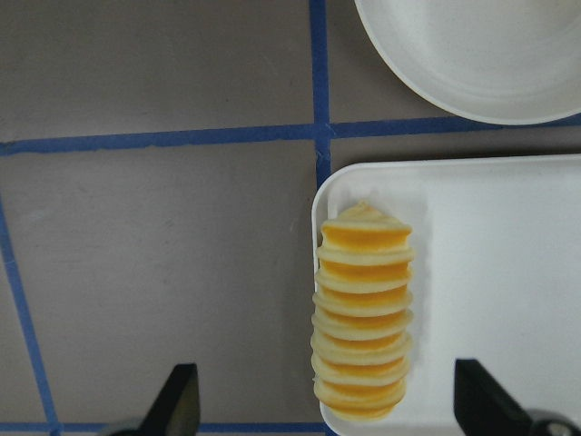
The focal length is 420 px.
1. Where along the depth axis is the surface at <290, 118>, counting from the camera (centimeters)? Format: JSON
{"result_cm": 27.6}
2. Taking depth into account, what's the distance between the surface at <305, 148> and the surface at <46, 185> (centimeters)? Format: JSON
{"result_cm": 18.5}
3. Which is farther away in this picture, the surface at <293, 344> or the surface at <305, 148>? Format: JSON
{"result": "surface at <293, 344>"}
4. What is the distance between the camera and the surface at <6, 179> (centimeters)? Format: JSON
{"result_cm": 29.8}
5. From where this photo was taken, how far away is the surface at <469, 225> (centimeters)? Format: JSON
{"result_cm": 28.7}
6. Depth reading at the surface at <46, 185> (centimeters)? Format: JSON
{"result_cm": 29.8}
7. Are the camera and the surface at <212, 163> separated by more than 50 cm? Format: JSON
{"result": false}
